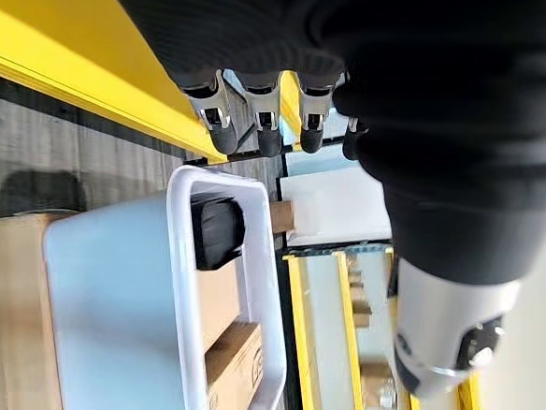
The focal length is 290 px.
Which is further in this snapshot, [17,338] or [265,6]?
[17,338]

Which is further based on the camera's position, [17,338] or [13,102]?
[13,102]

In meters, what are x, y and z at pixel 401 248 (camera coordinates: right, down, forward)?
(0.032, 0.011, 0.072)

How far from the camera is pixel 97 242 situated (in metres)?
0.367

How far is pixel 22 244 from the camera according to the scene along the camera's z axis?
0.413 metres

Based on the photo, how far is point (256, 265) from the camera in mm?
625

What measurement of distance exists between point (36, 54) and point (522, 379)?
7.048ft

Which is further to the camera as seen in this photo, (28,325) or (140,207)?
(28,325)

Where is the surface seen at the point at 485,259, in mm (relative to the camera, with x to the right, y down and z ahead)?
(44, 11, 59)

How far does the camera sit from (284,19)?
2.48 inches

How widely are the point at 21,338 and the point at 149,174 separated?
51.5 cm

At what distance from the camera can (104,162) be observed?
707 millimetres

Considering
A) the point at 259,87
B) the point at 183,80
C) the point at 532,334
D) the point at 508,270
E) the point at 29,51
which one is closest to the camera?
the point at 508,270

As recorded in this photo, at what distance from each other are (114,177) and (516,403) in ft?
6.708

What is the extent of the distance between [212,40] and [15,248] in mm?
491

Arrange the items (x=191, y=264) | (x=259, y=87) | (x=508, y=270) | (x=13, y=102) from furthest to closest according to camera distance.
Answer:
(x=13, y=102)
(x=191, y=264)
(x=259, y=87)
(x=508, y=270)

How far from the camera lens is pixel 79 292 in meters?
0.380

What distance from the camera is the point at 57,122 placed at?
611 millimetres

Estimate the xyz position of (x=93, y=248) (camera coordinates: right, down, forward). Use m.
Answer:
(-0.222, 0.054, 0.370)

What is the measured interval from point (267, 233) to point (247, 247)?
0.054 metres

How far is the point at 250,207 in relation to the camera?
628 mm

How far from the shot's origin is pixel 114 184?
73.0cm

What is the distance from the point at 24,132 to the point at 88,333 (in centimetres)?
40.3
